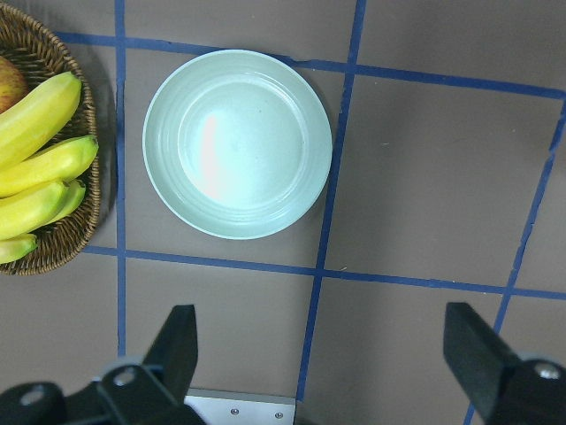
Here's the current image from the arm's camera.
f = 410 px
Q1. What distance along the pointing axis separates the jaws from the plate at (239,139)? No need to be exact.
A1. 0.30 metres

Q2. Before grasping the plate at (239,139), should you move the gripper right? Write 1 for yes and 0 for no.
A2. 0

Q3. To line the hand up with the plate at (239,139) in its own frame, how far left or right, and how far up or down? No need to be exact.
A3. 0.07 metres to the left / 0.06 metres up

